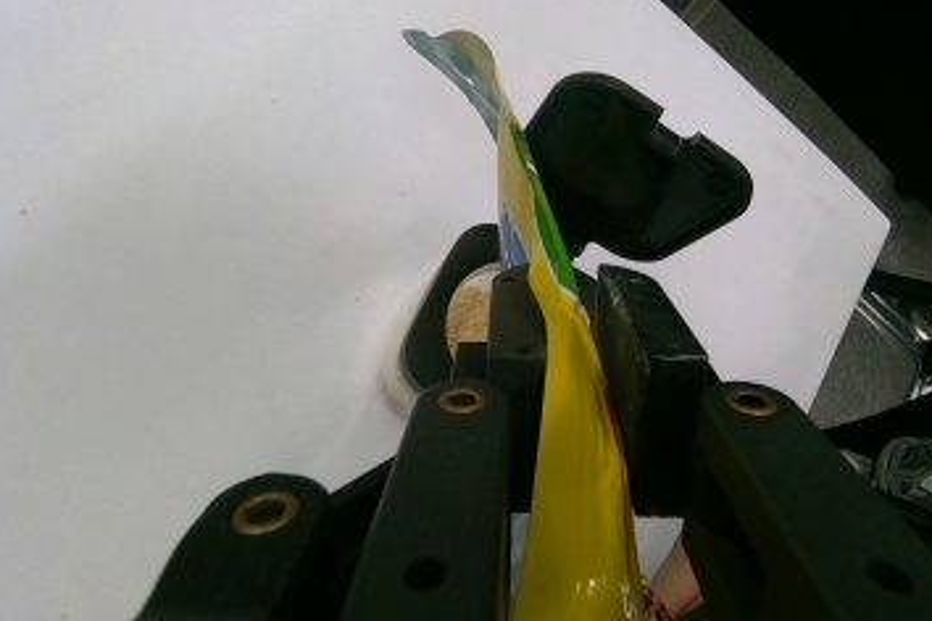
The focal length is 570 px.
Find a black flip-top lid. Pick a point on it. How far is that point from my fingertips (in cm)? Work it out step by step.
Where the fingertips would meet: pixel (564, 315), depth ≈ 11.2 cm
Black flip-top lid: pixel (646, 188), depth ≈ 19.3 cm
Ahead = object depth − fingertip depth = 19.3 − 11.2 = 8.1 cm
Right of the fingertips ≈ 3.5 cm
Down from the fingertips ≈ -4.2 cm
Distance = √(ahead² + right² + down²) = √(8.1² + 3.5² + (-4.2)²) = 9.8 cm
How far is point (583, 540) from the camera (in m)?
0.079
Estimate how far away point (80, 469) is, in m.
0.229
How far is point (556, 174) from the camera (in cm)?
20.3
